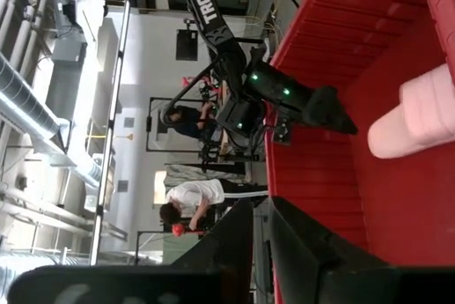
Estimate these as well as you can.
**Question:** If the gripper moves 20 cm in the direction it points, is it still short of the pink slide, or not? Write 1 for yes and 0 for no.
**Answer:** 1

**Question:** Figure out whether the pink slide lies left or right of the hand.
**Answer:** Right.

